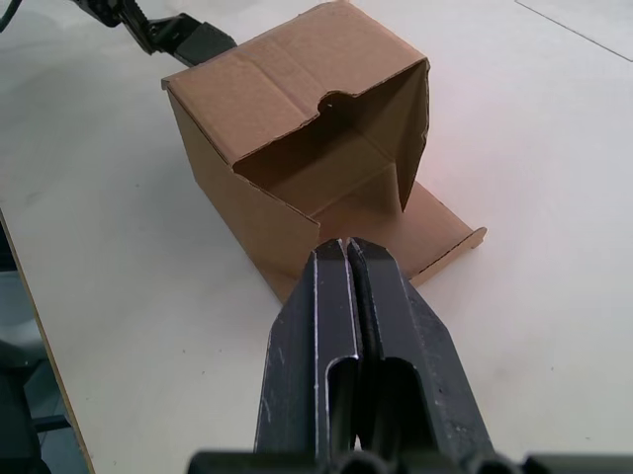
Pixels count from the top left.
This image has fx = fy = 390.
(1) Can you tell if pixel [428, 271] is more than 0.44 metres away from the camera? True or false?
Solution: false
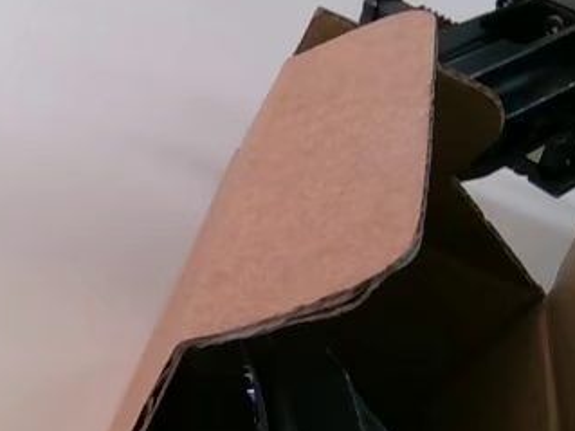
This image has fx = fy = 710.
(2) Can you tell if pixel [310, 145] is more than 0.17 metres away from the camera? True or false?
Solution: false
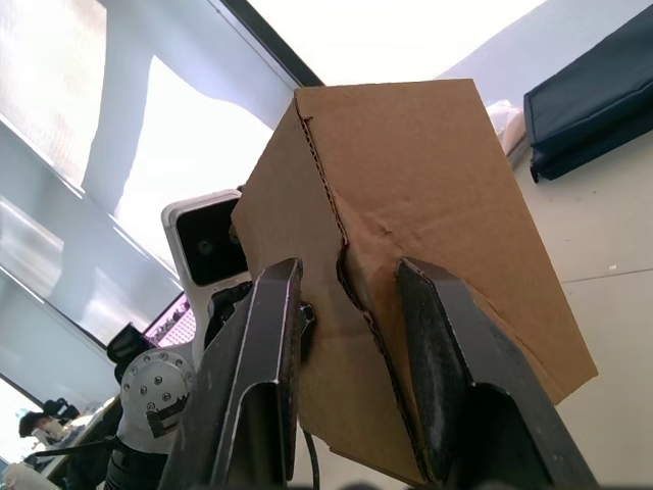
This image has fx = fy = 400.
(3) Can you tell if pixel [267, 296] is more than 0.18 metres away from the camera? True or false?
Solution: false
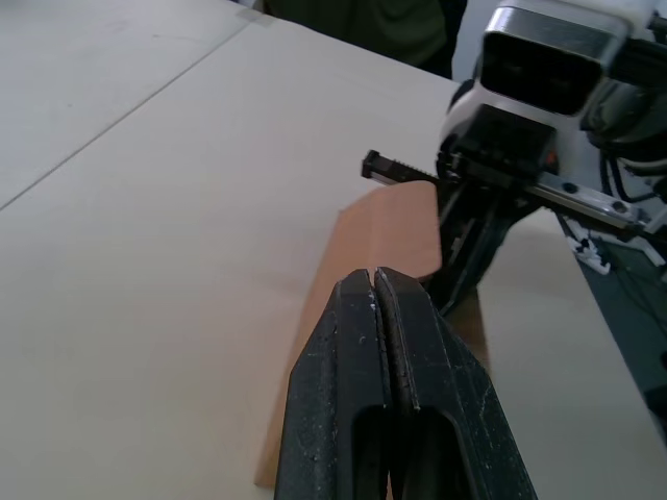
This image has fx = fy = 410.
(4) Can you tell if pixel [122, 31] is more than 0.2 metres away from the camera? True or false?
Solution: true
